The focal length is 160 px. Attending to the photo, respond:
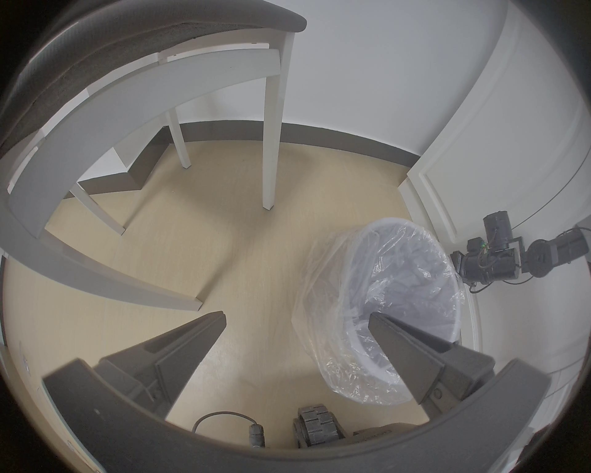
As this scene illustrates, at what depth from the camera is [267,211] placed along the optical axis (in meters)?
0.474

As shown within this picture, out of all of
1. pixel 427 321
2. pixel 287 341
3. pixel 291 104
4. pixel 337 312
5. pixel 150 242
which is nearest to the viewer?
pixel 337 312

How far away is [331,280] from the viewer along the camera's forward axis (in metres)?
0.174

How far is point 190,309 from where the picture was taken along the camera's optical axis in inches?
11.08

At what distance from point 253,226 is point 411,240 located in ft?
1.253

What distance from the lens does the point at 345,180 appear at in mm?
599

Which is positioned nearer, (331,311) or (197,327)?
(197,327)

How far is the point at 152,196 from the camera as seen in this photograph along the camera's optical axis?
42.4 cm

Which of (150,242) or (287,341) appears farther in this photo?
(150,242)

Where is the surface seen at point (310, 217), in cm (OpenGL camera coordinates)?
(4.9, 5.9, -49.1)

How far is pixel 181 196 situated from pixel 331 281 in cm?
53.1

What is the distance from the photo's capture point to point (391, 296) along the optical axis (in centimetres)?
30.5

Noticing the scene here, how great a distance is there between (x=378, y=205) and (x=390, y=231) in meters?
0.414

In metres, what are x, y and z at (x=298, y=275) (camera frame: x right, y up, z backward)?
(0.008, -0.101, -0.403)

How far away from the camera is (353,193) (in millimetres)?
576

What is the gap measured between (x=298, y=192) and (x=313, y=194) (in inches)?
2.10

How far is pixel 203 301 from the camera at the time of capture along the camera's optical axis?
1.090ft

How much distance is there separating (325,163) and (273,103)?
0.455m

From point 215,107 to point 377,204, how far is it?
0.745 meters

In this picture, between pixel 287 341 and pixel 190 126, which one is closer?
pixel 287 341

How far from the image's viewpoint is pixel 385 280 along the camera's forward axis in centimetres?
30.9

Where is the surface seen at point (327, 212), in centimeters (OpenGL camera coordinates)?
(10.7, 7.7, -51.0)

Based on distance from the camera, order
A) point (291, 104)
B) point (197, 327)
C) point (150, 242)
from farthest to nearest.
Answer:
point (291, 104)
point (150, 242)
point (197, 327)
